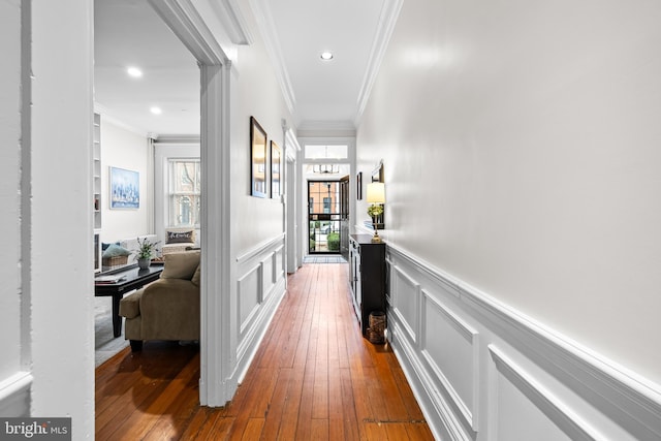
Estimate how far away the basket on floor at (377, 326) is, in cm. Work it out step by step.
Edge pixels: (377, 311), (375, 344)
Actual span ≈ 29.2 cm
Span in pixels = √((377 - 375)² + (344 - 311)²) = 33 px
Focal length ≈ 340 px
Depth = focal length × actual span / span in pixels = 340 × 29.2 / 33 = 300.8 cm
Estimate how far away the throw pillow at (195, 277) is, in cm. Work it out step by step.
Edge pixels: (199, 265), (199, 286)
Actual span ≈ 17.0 cm
Span in pixels = 286 - 265 = 21 px
Depth = focal length × actual span / span in pixels = 340 × 17.0 / 21 = 275.2 cm
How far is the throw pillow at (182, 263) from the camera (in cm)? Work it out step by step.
Edge pixels: (163, 265), (199, 265)
Actual span ≈ 30.3 cm
Span in pixels = 199 - 163 = 36 px
Depth = focal length × actual span / span in pixels = 340 × 30.3 / 36 = 286.2 cm
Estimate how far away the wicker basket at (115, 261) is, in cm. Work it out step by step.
Edge pixels: (101, 263), (128, 260)
Actual span ≈ 34.3 cm
Span in pixels = √((128 - 101)² + (263 - 260)²) = 27 px
Depth = focal length × actual span / span in pixels = 340 × 34.3 / 27 = 431.9 cm
